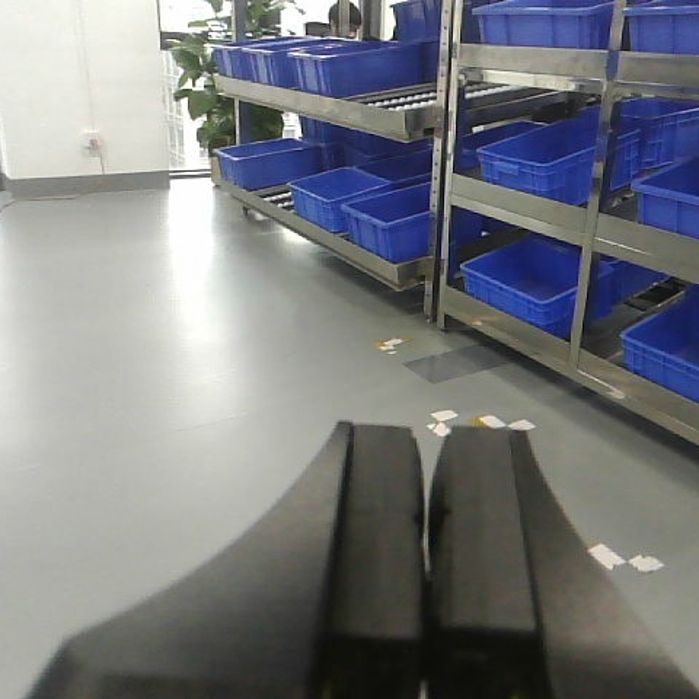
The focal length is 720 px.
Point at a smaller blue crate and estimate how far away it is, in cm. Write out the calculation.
Position in the image: (319, 195)
Endpoints: (297, 212), (390, 185)
Span in pixels = √((390 − 297)² + (212 − 185)²) = 97 px
Actual span ≈ 41.0 cm
Distance = focal length × actual span ÷ span in pixels = 720 × 41.0 ÷ 97 = 304.3 cm
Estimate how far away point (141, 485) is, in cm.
162.0
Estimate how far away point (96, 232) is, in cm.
345.7
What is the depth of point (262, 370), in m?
2.169
